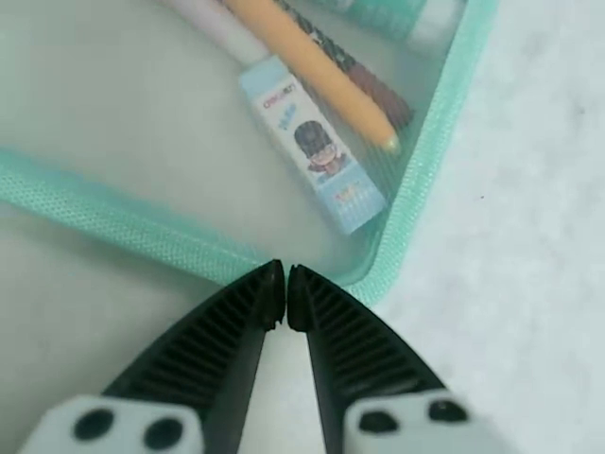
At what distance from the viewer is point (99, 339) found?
0.470ft

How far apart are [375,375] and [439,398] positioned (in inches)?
0.54

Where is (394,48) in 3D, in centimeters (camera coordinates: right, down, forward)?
(3.1, -6.8, 16.2)

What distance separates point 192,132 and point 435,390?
11.8 centimetres

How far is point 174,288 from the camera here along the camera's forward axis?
5.77 inches

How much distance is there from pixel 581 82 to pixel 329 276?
4.99 inches

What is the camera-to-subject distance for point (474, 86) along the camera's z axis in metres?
0.165

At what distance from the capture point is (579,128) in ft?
0.546

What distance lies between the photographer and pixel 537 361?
15.4cm

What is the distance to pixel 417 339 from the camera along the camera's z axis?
0.497 ft

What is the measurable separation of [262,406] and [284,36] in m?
0.128

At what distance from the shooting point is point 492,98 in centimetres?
16.5

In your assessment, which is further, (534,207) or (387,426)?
(534,207)

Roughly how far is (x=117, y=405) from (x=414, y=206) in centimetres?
10.4

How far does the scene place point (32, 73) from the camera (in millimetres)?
155

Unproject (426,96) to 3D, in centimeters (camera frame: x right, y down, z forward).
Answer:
(4.2, -4.8, 15.7)

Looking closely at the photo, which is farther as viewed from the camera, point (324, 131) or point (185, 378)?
point (324, 131)

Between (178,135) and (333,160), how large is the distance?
5.8 centimetres

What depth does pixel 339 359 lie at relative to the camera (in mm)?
94

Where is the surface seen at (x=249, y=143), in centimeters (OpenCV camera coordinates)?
(-2.3, -3.0, 15.3)

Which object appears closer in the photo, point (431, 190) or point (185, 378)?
point (185, 378)
